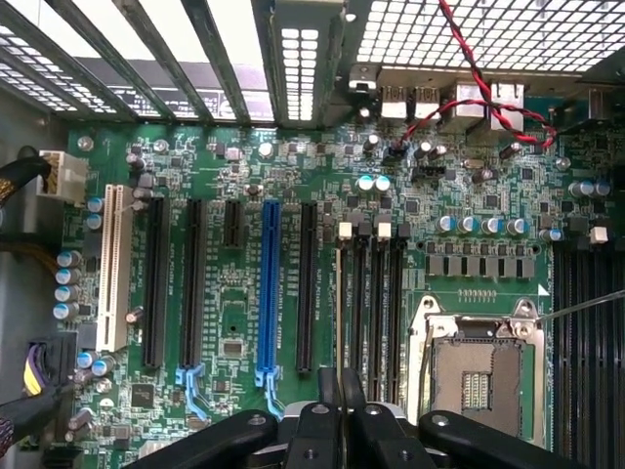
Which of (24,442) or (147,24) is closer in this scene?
(147,24)

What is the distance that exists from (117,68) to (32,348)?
0.14m

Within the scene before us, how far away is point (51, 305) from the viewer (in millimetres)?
209

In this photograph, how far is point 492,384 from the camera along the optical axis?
8.40 inches

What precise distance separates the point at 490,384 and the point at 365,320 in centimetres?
7.9

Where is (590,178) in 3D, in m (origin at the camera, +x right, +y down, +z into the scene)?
(0.163, -0.036, 0.223)

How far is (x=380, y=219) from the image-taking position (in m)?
0.21

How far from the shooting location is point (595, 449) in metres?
0.21

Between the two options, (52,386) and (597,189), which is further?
(597,189)

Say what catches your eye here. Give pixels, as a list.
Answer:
- ram (339, 313)

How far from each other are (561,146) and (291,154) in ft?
0.52

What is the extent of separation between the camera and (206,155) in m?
0.22

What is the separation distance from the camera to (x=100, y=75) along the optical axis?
167 millimetres

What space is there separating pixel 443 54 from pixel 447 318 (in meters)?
0.14

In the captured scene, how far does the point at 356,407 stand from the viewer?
0.11 m

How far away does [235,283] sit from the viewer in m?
0.21

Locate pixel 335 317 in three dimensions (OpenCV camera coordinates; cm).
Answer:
(1.3, 4.3, 21.5)

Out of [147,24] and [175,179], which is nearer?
[147,24]
